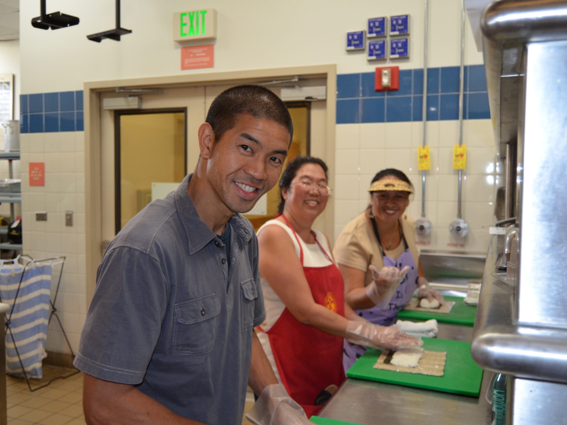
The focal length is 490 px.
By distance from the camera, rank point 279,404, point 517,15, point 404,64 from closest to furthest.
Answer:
point 517,15 < point 279,404 < point 404,64

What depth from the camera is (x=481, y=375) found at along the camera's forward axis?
1.52 meters

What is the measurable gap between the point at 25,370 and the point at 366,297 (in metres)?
2.78

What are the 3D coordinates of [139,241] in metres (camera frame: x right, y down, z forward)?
(-0.27, 0.06, 0.92)

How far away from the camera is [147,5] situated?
11.7 feet

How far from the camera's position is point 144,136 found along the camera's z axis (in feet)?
12.5

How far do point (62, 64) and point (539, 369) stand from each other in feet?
13.8

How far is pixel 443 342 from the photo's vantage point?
6.16 ft

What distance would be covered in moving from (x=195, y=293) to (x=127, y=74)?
311 centimetres

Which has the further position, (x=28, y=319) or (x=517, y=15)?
(x=28, y=319)

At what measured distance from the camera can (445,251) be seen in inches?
120

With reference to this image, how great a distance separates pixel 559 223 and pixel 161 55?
3549 millimetres

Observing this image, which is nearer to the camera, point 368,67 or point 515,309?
point 515,309

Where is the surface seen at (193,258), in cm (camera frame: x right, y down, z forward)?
(-19, 10, 104)

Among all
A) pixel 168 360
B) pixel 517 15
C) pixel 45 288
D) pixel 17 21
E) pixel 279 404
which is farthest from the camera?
pixel 17 21

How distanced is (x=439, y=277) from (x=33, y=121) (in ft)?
11.2

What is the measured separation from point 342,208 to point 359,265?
0.94 metres

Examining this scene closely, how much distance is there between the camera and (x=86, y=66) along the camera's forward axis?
3812 mm

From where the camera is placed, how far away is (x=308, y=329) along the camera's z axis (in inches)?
76.5

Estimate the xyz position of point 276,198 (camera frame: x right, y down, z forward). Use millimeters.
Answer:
(-51, -100, 3508)

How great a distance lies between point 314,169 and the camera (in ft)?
6.93

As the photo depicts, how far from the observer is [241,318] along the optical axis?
1.21 meters

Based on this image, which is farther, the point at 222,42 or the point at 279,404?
the point at 222,42
